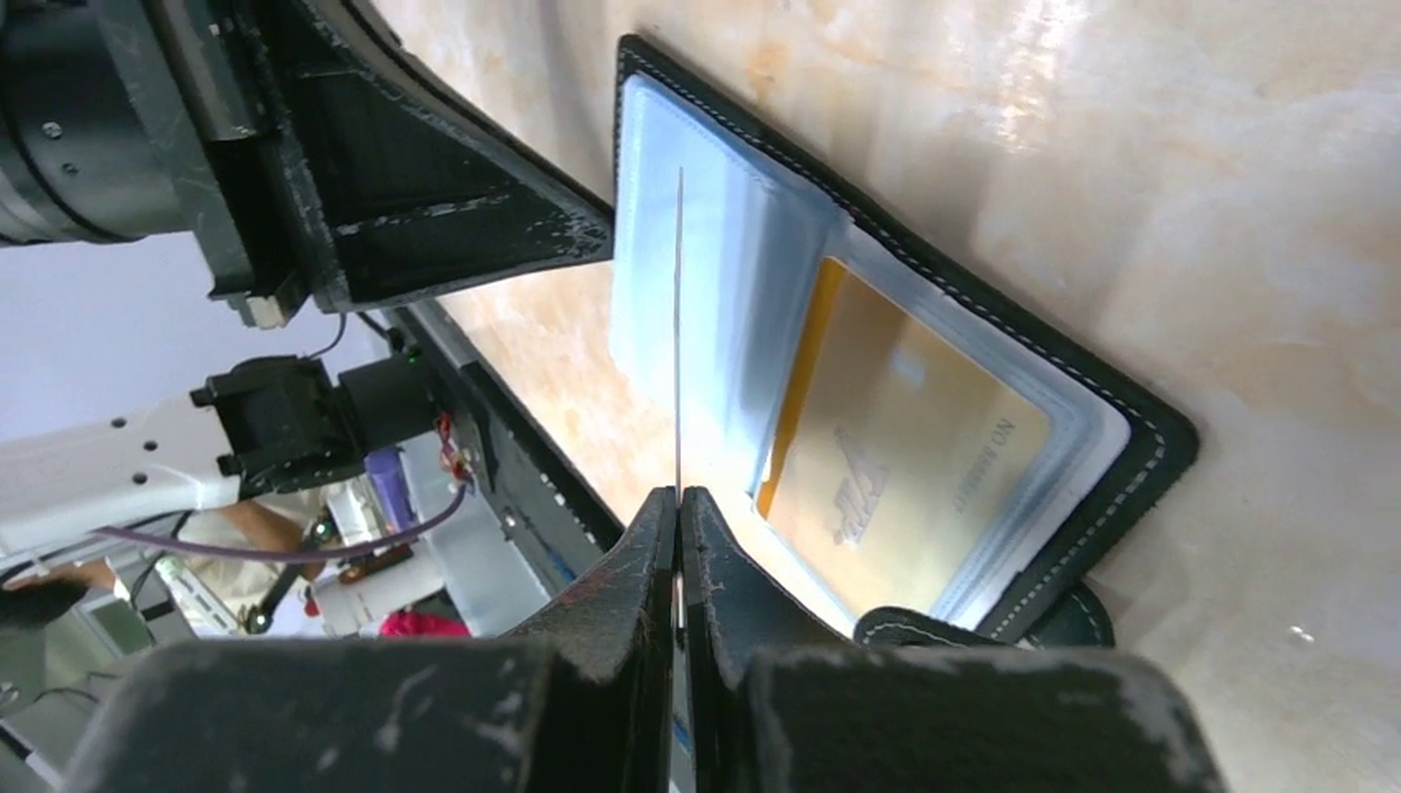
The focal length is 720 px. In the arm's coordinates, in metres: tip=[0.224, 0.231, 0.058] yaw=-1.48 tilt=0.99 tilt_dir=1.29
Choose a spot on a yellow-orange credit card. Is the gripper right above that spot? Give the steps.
Yellow-orange credit card: pixel (912, 436)
Going straight down, the gripper lands at: (828, 434)
Offset right in the picture ~ 0.022 m
Offset up in the picture ~ 0.012 m
Picture right, in the arm's axes = (cos(yaw), sin(yaw)) = (cos(-1.48), sin(-1.48)) = (0.091, -0.996)
Picture up, in the arm's axes = (-sin(yaw), cos(yaw)) = (0.996, 0.091)
Move = offset right * picture right + offset up * picture up = 0.022 * (0.091, -0.996) + 0.012 * (0.996, 0.091) = (0.014, -0.021) m
Target = tip + move = (0.224, 0.231) + (0.014, -0.021) = (0.238, 0.210) m
Distance to move = sqrt(0.014**2 + (-0.021)**2) = 0.025 m
Lined up (within 0.02 m)? 0.025 >= 0.02, so no
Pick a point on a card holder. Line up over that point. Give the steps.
Card holder: pixel (780, 222)
Going straight down, the gripper lands at: (828, 434)
Offset right in the picture ~ -0.017 m
Offset up in the picture ~ 0.048 m
Picture right, in the arm's axes = (cos(yaw), sin(yaw)) = (cos(-1.48), sin(-1.48)) = (0.091, -0.996)
Picture up, in the arm's axes = (-sin(yaw), cos(yaw)) = (0.996, 0.091)
Move = offset right * picture right + offset up * picture up = -0.017 * (0.091, -0.996) + 0.048 * (0.996, 0.091) = (0.046, 0.021) m
Target = tip + move = (0.224, 0.231) + (0.046, 0.021) = (0.270, 0.252) m
Distance to move = sqrt(0.046**2 + 0.021**2) = 0.051 m
Lined up before the move (within 0.02 m)? 0.051 >= 0.02, so no
